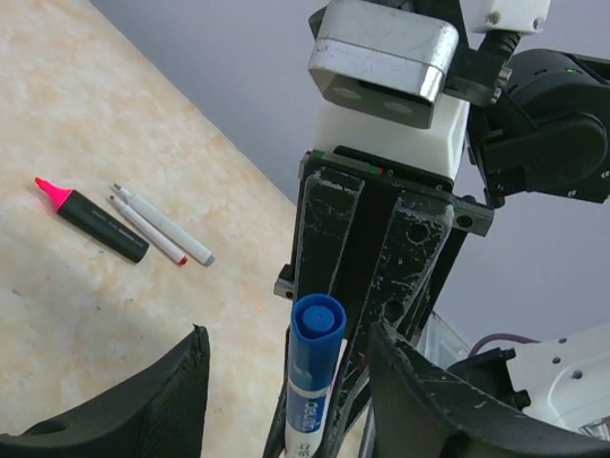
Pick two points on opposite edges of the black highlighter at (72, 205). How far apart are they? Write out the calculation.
Physical size: about 10.0 cm
Edges: (35, 178), (142, 257)
Size in the image = sqrt((142 - 35)^2 + (257 - 178)^2) = 133 px
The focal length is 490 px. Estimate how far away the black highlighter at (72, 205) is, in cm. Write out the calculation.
Distance = focal length * physical size / size in the image = 490 * 10.0 / 133 = 36.8 cm
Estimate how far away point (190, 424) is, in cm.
10.5
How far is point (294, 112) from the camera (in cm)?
65.9
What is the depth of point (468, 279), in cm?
71.0
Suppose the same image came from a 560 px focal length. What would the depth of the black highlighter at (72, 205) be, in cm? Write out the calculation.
Distance = focal length * physical size / size in the image = 560 * 10.0 / 133 = 42.1 cm
